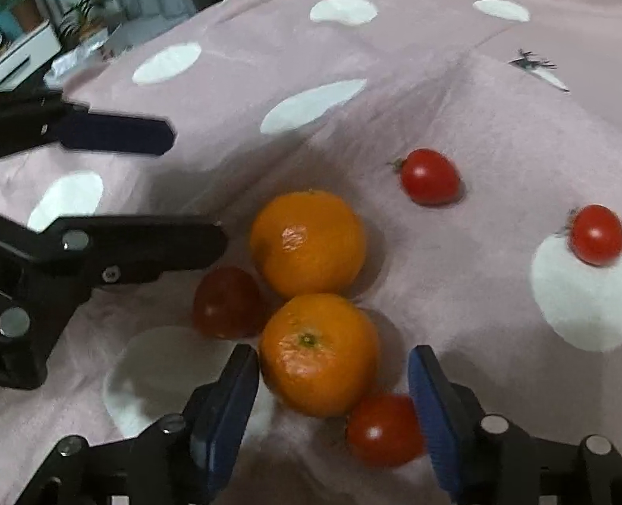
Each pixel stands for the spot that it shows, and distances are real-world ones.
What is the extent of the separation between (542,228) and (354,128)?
11.1 cm

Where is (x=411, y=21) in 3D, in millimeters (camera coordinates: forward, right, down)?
(296, 94, -229)

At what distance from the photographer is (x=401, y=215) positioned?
176 mm

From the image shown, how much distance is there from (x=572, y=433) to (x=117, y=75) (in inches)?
18.03

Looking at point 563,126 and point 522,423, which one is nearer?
point 522,423

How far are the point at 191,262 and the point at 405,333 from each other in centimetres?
8.9

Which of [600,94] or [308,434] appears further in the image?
[600,94]

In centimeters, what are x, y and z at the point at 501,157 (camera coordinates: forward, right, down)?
(18.5, 10.9, -5.6)

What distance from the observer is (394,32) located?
0.927 feet

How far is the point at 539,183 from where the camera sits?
174 millimetres

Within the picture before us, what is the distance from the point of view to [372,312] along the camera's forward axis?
0.496 feet

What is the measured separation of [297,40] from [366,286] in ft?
0.81

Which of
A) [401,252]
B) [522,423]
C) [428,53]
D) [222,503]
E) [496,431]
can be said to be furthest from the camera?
[428,53]

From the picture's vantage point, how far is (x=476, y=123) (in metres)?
0.19

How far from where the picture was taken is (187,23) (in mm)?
363

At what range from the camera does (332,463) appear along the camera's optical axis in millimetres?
118

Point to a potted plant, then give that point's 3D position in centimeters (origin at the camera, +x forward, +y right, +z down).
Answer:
(86, 11), at (146.1, -133.1, -139.3)

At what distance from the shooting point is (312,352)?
110mm
